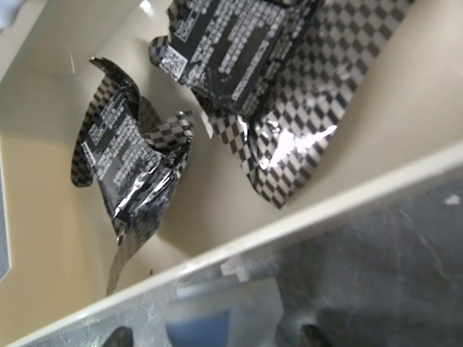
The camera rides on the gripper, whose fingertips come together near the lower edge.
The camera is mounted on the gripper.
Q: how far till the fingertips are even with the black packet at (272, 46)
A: 37 mm more.
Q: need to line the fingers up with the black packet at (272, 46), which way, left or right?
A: Right.
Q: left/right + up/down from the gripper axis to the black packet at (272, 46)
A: The gripper should go 16 mm right and 72 mm up.
